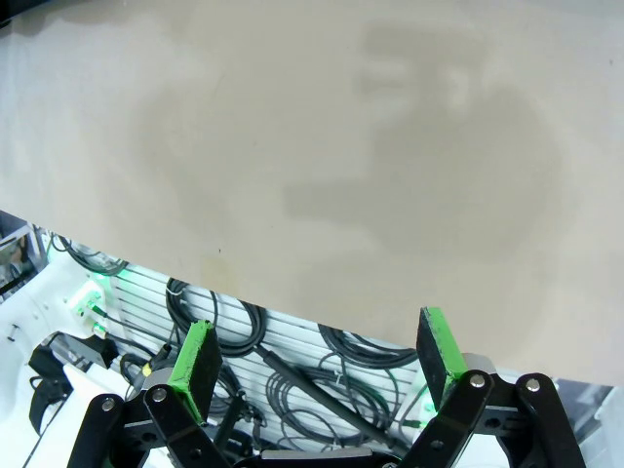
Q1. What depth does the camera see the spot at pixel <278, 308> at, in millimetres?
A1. 347 mm or so.

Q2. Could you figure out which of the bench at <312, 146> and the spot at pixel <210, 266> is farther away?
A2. My answer is the spot at pixel <210, 266>.

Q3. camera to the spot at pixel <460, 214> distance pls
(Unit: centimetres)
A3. It's about 23.5 cm away.

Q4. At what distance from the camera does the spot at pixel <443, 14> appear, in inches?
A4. 7.3 in.

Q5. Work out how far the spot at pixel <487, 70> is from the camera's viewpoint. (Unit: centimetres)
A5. Depth: 18.8 cm.

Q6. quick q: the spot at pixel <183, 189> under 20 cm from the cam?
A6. No.

